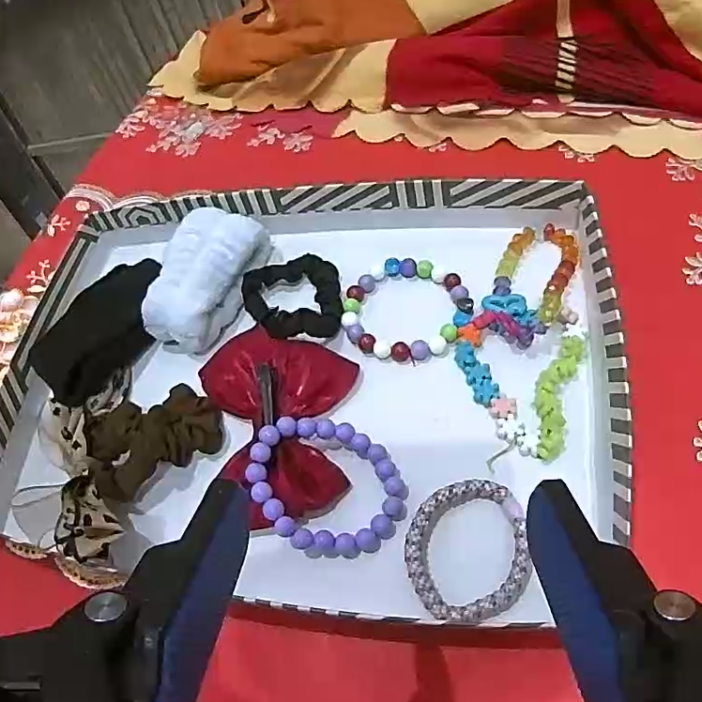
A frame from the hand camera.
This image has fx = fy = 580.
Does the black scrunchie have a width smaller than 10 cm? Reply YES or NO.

YES.

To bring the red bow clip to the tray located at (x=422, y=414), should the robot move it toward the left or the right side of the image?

Right.

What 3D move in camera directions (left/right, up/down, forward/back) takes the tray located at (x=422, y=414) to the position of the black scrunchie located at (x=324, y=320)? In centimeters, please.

Left 4.9 cm, then up 4.6 cm, then forward 2.6 cm.

